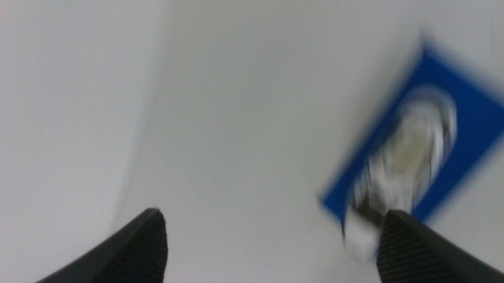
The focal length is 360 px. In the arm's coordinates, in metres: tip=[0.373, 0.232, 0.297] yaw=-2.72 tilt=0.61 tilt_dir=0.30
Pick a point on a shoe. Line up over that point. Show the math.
Shoe: at (405, 157)
Spot straight below the gripper: (413, 122)
Offset right in the picture ≈ -0.001 m
Offset up in the picture ≈ -0.028 m
Picture right, in the arm's axes = (cos(yaw), sin(yaw)) = (cos(-2.72), sin(-2.72)) = (-0.912, -0.409)
Picture up, in the arm's axes = (-sin(yaw), cos(yaw)) = (0.409, -0.912)
Move = offset right × picture right + offset up × picture up = -0.001 × (-0.912, -0.409) + (-0.028) × (0.409, -0.912) = (-0.011, 0.026) m
Target = tip + move = (0.373, 0.232) + (-0.011, 0.026) = (0.362, 0.258) m
Length of the move = √((-0.011)² + 0.026²) = 0.028 m
Lined up to begin with (within 0.02 m)? 0.028 ≥ 0.02, so no
